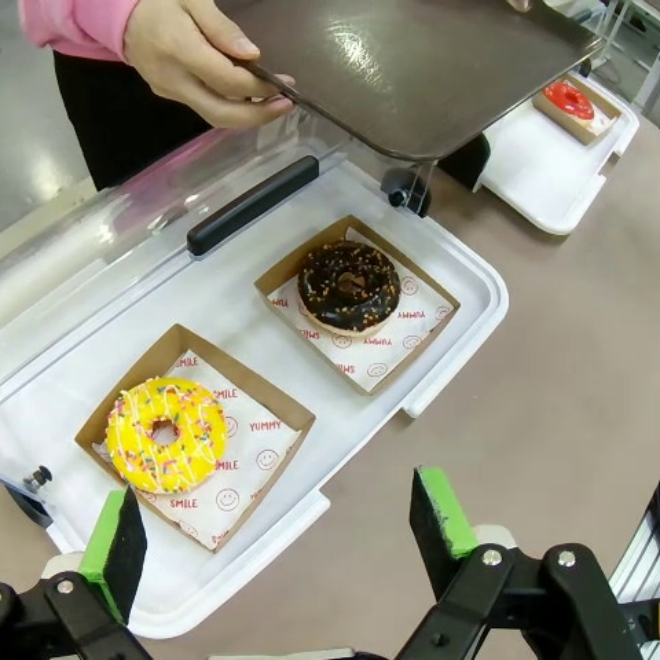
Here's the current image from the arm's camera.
**Question:** Is the chocolate donut @ (349, 282) narrow enough to fit between gripper fingers that open to 200 mm?
**Answer:** Yes

**Question:** To get the chocolate donut @ (349, 282) over to the yellow donut @ (150, 466), would it have to go right or left in the image?
**Answer:** left

**Question:** The chocolate donut @ (349, 282): which way does the cardboard box @ (178, 340) have to move to get there, right or left?
**Answer:** right

**Question:** To land on the yellow donut @ (150, 466), should the cardboard box @ (178, 340) move up or down on screen?
**Answer:** down

**Question:** Does the yellow donut @ (150, 466) stay within the width that fits between gripper fingers opened to 70 mm?
**Answer:** No

